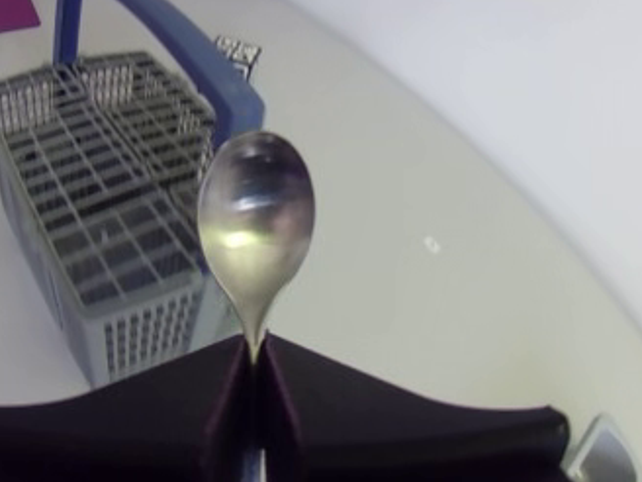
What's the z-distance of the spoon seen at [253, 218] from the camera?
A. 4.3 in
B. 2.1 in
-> A
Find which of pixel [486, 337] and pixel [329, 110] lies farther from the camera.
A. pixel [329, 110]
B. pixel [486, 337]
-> A
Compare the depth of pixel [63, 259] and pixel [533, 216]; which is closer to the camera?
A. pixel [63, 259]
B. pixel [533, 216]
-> A
